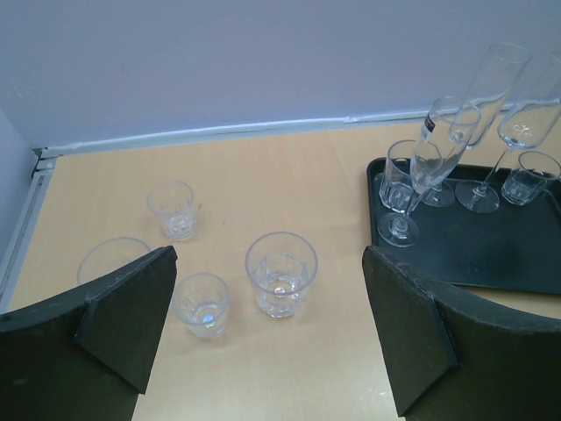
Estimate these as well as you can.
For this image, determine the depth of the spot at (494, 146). Roughly 66.7 centimeters.
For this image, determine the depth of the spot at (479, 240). Roughly 52.6 centimeters.
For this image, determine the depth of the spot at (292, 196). Roughly 57.2 centimeters.
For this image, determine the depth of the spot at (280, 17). Roughly 54.6 centimeters.
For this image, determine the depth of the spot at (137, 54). Roughly 55.2 centimeters.
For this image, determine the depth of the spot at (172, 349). Roughly 41.6 centimeters.
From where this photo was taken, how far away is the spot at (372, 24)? Roughly 57.9 centimeters.
